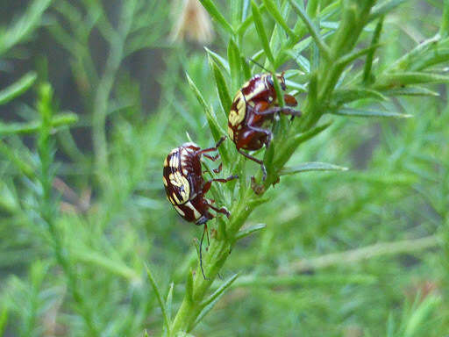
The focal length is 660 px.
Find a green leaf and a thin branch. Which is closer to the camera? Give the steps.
Green leaf: pixel (303, 279), depth ≈ 5.3 cm
Thin branch: pixel (362, 254), depth ≈ 7.4 cm
Depths: 5.3 < 7.4
Closer: green leaf
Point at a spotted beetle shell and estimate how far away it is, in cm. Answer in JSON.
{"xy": [185, 182], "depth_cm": 4.8}
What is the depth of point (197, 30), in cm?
7.4
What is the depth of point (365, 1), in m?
0.031
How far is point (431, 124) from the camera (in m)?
0.068
